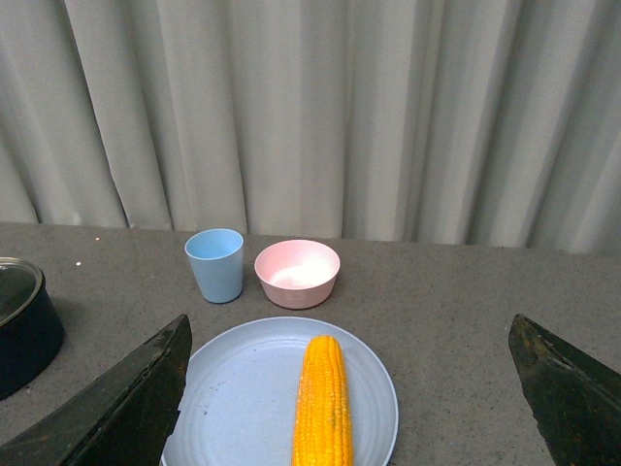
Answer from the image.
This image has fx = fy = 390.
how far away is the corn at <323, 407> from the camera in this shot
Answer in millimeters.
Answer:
The camera is separated from the corn at <323, 407> by 342 millimeters.
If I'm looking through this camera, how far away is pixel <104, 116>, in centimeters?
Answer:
Along the camera's viewing axis, pixel <104, 116> is 58.8 centimeters out.
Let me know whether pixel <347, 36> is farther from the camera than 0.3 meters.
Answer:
yep
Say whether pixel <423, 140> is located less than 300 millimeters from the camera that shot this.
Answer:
nope
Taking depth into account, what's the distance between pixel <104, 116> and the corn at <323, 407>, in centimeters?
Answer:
Straight-line distance, pixel <104, 116> to the corn at <323, 407>: 53.0 centimeters.
